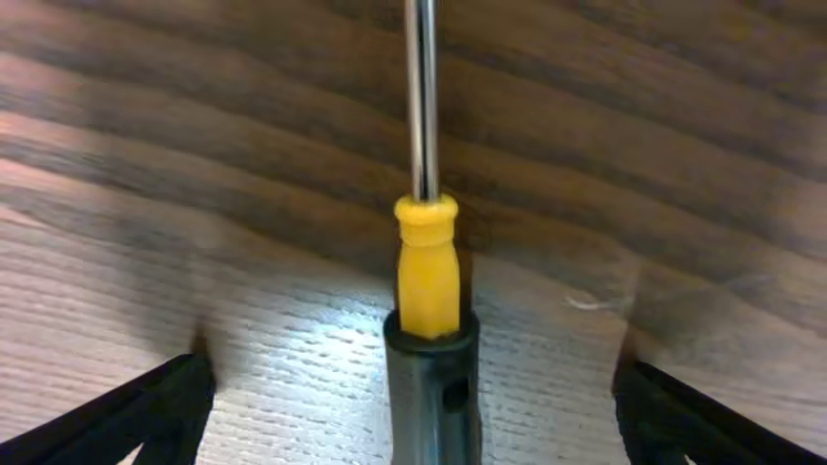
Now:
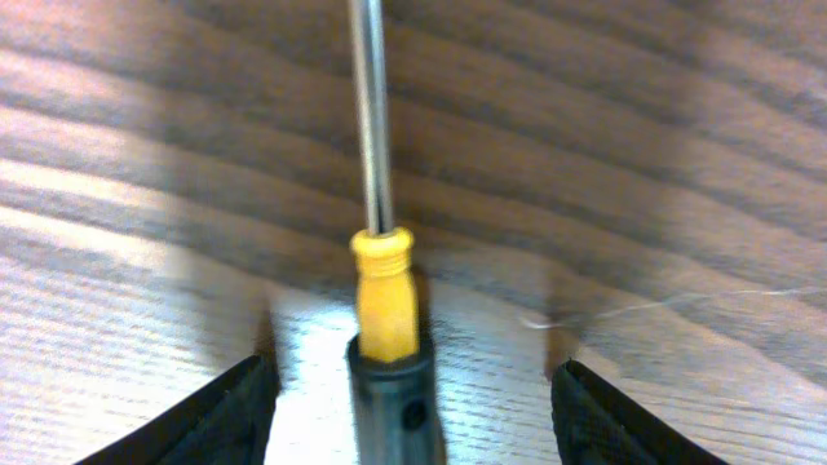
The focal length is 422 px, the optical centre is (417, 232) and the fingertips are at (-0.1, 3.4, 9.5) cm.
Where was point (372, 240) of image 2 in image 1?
[416, 207]
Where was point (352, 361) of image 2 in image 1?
[388, 336]
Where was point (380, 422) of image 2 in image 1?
[419, 400]
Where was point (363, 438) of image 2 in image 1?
[397, 418]
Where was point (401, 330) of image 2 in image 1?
[444, 303]
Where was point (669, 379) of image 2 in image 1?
[725, 367]
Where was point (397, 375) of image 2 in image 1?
[439, 351]
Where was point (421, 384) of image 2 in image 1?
[464, 362]
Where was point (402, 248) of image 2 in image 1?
[447, 217]
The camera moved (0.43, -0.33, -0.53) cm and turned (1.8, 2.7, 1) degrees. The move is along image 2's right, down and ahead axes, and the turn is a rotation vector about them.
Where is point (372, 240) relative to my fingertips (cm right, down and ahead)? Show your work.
Match in image 1: (416, 207)
Lens distortion: small
Corrected for the turn = (416, 207) rotated by (-1.8, -2.7, -1) degrees = (396, 220)
Disparity in x = 396 − 372 = 24 px
Pixels from centre = 396 − 417 = -21 px
Depth = (focal length × move right − pixels from centre × move ahead) / disparity = (422 × 0.43 − (-21) × (-0.53)) / 24 = (181.46 − 11.13) / 24 = 170.33 / 24 = 7.1 cm
Right of the camera = (x − centre x) × depth / focal length = (372 − 417) × 7.1 / 422 = -0.8 cm
Down from the camera = (y − centre y) × depth / focal length = (240 − 232) × 7.1 / 422 = 0.1 cm
From the fingertips = (right, down, depth) − fingertips = (-0.8, 0.1, 7.1) − (-0.1, 3.4, 9.5) = (-0.7, -3.3, -2.4) cm
Is that point where the fingertips would close? no
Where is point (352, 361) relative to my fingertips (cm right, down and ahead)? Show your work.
Match in image 1: (388, 336)
Lens distortion: small
Corrected for the turn = (388, 336) rotated by (-1.8, -2.7, -1) degrees = (370, 351)
Disparity in x = 370 − 352 = 18 px
Pixels from centre = 370 − 417 = -47 px
Depth = (focal length × move right − pixels from centre × move ahead) / disparity = (422 × 0.43 − (-47) × (-0.53)) / 18 = (181.46 − 24.91) / 18 = 156.55 / 18 = 8.7 cm
Right of the camera = (x − centre x) × depth / focal length = (352 − 417) × 8.7 / 422 = -1.3 cm
Down from the camera = (y − centre y) × depth / focal length = (361 − 232) × 8.7 / 422 = 2.7 cm
From the fingertips = (right, down, depth) − fingertips = (-1.3, 2.7, 8.7) − (-0.1, 3.4, 9.5) = (-1.2, -0.7, -0.8) cm
Is that point where the fingertips would close? maybe
